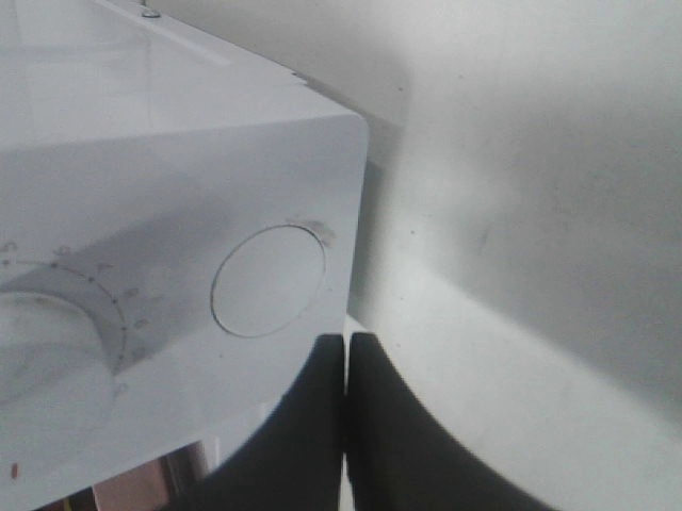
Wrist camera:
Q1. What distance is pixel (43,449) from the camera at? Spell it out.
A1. One hundred eight millimetres.

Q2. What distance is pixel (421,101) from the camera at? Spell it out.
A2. One hundred forty-eight millimetres.

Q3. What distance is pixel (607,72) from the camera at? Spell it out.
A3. One hundred four millimetres.

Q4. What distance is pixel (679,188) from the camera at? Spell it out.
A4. Ninety-seven millimetres.

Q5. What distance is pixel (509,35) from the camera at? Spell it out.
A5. One hundred twenty-one millimetres.

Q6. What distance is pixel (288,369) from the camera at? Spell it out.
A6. One hundred sixty-six millimetres.

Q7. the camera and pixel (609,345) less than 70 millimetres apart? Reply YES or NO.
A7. NO.

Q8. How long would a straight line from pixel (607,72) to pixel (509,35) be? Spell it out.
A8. Twenty-five millimetres.

